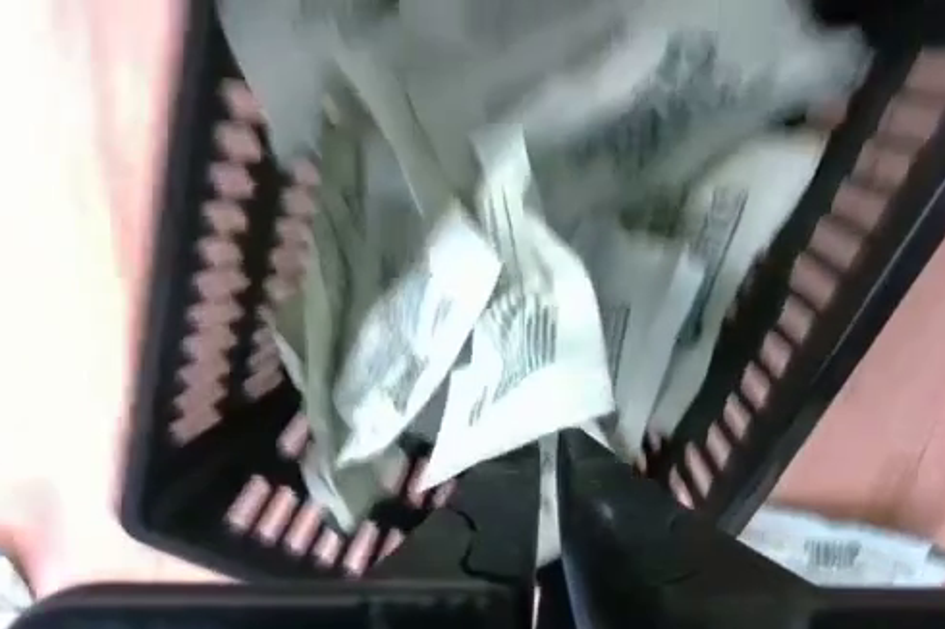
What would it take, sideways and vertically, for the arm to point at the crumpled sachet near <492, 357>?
1.1 cm to the left and 1.4 cm up.
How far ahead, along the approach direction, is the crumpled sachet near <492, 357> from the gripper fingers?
1.4 cm.
